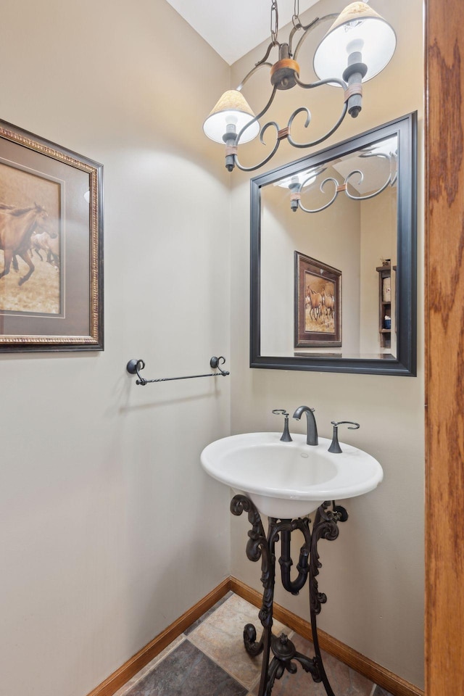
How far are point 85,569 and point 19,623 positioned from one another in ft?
0.67

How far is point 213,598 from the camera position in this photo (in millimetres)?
1570

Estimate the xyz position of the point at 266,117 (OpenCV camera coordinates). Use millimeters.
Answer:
(160, -1072, 1497)

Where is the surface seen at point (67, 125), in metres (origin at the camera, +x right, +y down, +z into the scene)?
(-0.54, -0.73, 1.05)

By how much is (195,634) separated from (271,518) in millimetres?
781

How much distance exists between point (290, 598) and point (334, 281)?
143 cm

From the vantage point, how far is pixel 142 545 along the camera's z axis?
128 cm

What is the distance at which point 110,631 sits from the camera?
1166 mm

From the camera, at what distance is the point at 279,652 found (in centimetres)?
112

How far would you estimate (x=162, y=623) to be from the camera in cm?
134

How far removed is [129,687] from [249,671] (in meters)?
0.45

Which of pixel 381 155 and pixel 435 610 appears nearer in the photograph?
pixel 435 610

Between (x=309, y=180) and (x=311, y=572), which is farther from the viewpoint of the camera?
(x=309, y=180)

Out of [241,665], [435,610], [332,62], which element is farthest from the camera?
[241,665]

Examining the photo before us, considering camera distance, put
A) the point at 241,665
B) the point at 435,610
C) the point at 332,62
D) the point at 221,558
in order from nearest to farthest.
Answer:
the point at 435,610 → the point at 332,62 → the point at 241,665 → the point at 221,558

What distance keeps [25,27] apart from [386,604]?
2.24 metres

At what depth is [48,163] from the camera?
1.00 m

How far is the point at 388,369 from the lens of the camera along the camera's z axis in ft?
3.79

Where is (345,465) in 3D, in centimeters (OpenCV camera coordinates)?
(38, 40, 108)

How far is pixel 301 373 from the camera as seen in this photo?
1.41m

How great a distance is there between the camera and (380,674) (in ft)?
3.89

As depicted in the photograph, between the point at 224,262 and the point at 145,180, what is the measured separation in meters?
0.53

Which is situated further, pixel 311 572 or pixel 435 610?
pixel 311 572
